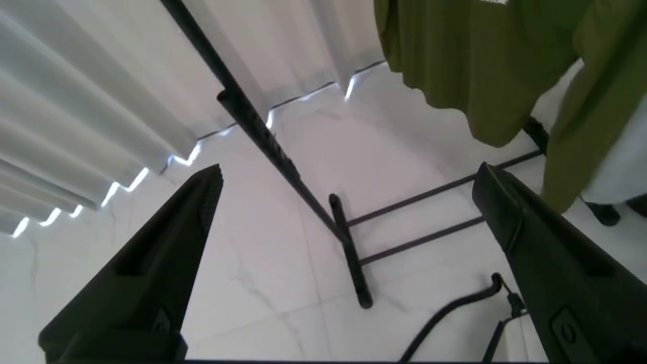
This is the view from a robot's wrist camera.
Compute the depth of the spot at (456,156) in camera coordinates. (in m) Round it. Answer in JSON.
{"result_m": 1.17}
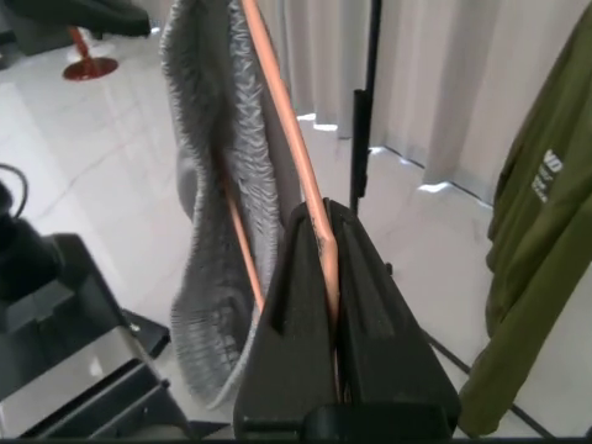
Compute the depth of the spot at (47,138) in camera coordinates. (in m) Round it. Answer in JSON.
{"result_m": 2.31}
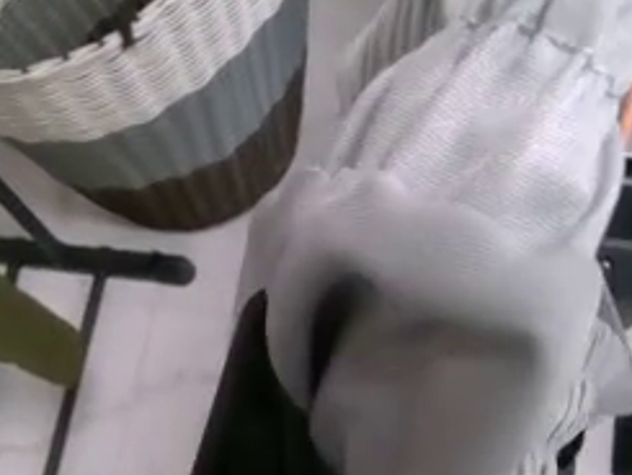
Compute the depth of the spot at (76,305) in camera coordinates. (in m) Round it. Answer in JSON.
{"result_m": 1.24}
